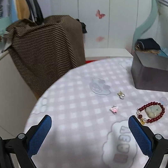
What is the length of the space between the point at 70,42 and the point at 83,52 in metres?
0.400

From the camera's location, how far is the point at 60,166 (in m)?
0.108

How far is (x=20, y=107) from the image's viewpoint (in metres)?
0.663

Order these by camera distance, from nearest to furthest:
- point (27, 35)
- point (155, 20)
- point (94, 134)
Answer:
point (94, 134) → point (27, 35) → point (155, 20)

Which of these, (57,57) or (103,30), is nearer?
(57,57)

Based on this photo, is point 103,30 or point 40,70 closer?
point 40,70

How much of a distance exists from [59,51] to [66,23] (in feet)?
0.676

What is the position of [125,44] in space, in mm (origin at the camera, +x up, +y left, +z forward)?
(593, -596, 1241)

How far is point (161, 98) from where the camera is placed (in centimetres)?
18.6

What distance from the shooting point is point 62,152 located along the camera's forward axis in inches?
4.97

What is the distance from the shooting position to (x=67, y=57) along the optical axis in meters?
0.590

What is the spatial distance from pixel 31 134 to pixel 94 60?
3.602ft

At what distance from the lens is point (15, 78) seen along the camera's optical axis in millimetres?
631

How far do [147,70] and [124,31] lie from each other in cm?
124.4

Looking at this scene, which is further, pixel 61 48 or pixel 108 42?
pixel 108 42

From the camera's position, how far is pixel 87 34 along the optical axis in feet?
3.907

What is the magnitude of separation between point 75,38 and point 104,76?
550mm

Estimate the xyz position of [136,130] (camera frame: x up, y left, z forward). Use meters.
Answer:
(-0.048, -0.054, 0.081)

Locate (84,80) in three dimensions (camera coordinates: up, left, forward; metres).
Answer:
(0.009, -0.002, 0.262)

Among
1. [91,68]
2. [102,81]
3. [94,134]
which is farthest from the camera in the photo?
[91,68]

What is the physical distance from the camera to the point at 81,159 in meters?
0.117

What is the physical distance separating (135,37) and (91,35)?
628 mm

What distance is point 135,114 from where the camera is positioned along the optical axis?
168 mm
